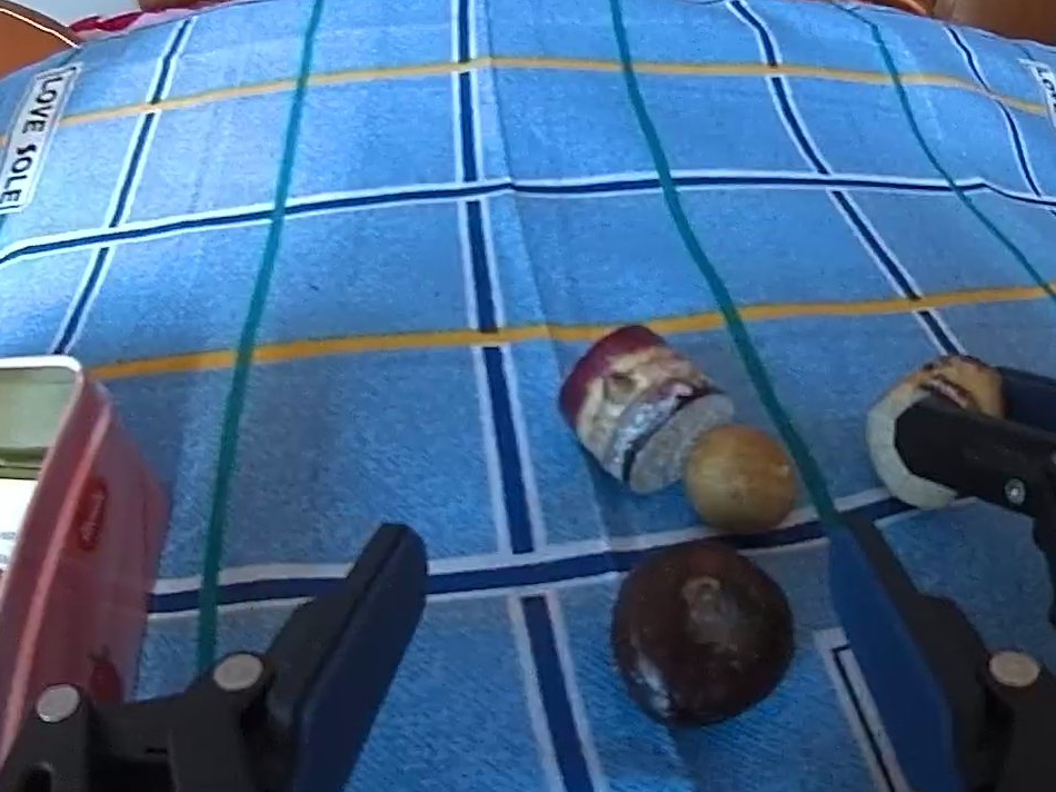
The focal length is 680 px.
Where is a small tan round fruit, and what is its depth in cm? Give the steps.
Location: (739, 476)
Opposite edges: (723, 426), (755, 534)
Size in pixels = sqrt((755 - 723)**2 + (534 - 426)**2) = 113 px
Real size ~ 2.7 cm
Distance = focal length * real size / size in pixels = 680 * 2.7 / 113 = 16.2 cm
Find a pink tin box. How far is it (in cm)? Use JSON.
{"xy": [60, 522], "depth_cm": 9.8}
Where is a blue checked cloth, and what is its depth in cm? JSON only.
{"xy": [381, 312], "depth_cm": 20.6}
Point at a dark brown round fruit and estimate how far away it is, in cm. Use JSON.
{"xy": [704, 644], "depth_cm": 11.9}
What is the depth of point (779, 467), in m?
0.155
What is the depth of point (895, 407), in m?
0.160
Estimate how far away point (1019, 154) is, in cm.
34.5
